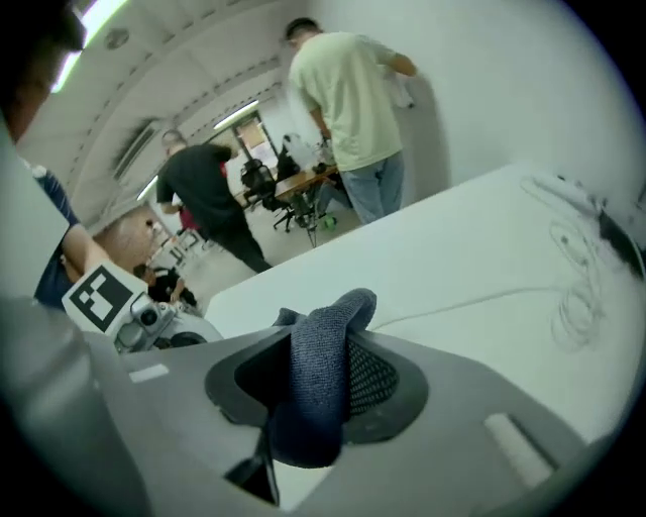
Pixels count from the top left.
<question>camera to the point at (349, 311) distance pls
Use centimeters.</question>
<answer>Approx. 10.1 cm</answer>
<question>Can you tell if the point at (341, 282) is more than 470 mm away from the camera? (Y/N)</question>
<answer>N</answer>
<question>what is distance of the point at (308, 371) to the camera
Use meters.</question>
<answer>Approx. 0.075 m</answer>
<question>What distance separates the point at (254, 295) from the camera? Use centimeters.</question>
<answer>Approx. 32.6 cm</answer>
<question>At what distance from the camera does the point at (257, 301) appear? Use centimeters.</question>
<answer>Approx. 30.8 cm</answer>
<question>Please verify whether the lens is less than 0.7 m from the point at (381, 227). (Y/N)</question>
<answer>Y</answer>
